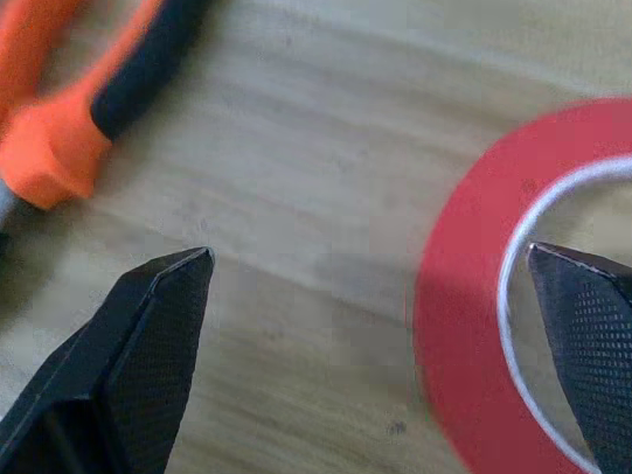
Relative to the camera, is point (176, 95) nearer than point (252, 457)? Return a boolean.
=> false
How far back from the lens is point (456, 308)? Tell me briefly.
=> The camera is 11.0 cm from point (456, 308).
How much distance separates the camera from point (242, 301)? Tell me briefly.
=> Around 12.2 cm.
Need depth of point (30, 270) from the camera. Tell me briefly.
=> Approximately 12.4 cm.
I'd like the distance from the camera to point (291, 93). Tell me briefly.
=> Around 13.5 cm.
